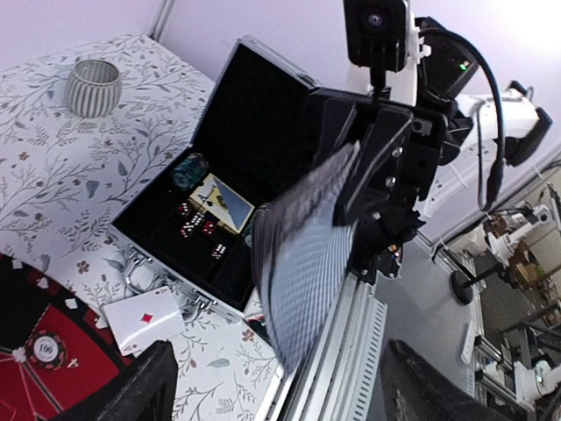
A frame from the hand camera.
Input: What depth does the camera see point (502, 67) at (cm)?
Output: 48.0cm
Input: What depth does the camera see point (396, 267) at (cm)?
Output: 63.6cm
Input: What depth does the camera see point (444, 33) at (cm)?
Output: 17.4cm
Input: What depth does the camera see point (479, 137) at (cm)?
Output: 28.6cm
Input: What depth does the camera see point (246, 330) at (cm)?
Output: 37.3cm
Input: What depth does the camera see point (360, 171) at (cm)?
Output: 14.0cm
